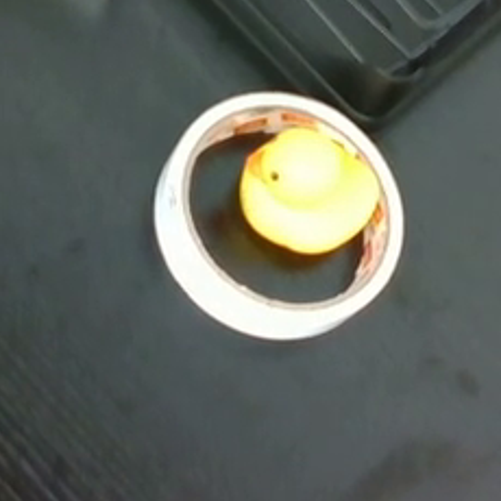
Before I do anything, I need to know how wide the tape roll at (242,308) is. [inches] A rough figure will do. Leave out the unit.

4

Camera distance of the tape roll at (242,308) (inches)? A rough figure will do. Leave out the unit.

18

